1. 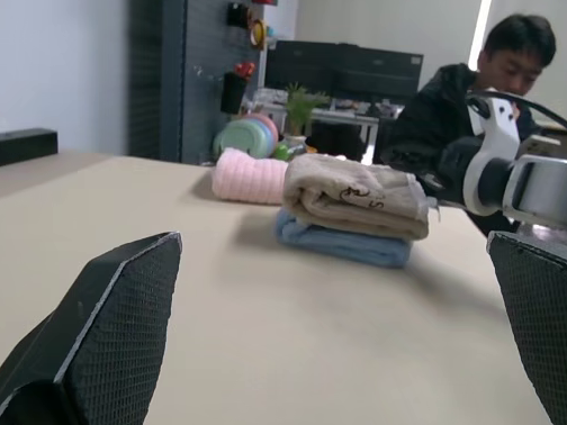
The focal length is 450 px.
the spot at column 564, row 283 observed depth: 73 mm
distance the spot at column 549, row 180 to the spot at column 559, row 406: 338 mm
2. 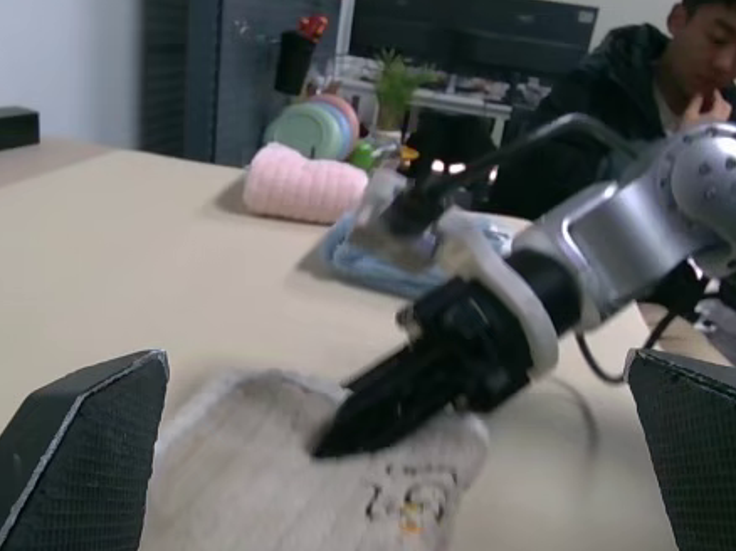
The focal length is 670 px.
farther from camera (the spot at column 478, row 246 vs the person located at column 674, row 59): the person located at column 674, row 59
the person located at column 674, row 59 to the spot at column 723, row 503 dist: 1324 mm
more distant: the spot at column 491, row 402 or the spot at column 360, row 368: the spot at column 360, row 368
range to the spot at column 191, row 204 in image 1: 574 mm
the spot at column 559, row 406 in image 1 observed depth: 74 mm
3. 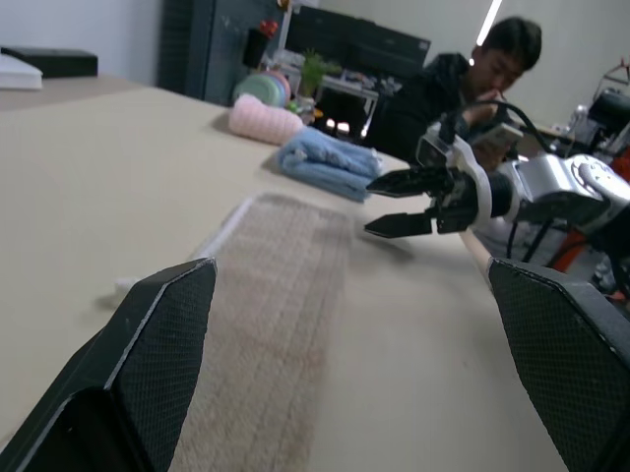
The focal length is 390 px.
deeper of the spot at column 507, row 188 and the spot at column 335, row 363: the spot at column 507, row 188
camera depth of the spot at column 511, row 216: 371 mm
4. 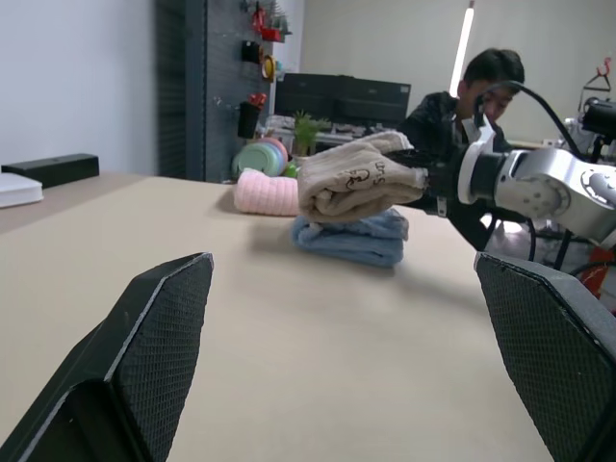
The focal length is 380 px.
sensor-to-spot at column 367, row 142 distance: 484 mm
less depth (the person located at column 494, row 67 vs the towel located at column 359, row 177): the towel
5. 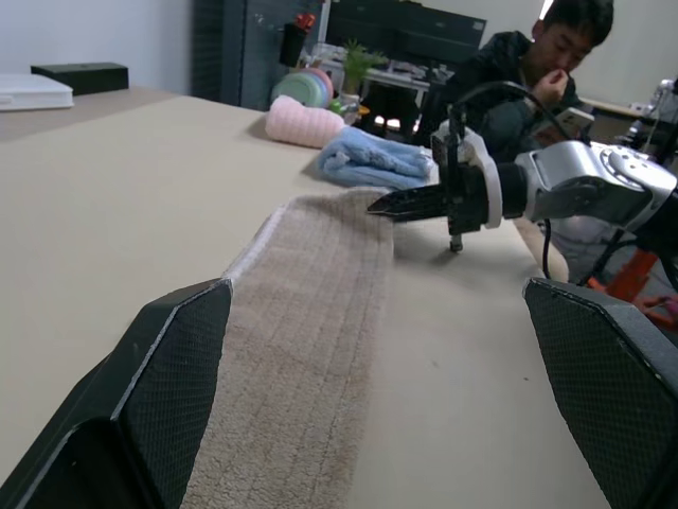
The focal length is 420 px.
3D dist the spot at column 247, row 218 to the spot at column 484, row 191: 210 mm
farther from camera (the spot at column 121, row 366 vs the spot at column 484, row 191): the spot at column 484, row 191
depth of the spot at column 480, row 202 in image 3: 360 mm
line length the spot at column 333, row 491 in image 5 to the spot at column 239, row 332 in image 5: 105 mm
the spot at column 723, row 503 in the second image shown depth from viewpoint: 78 mm
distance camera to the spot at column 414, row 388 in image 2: 280 mm
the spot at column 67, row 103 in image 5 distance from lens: 600 mm
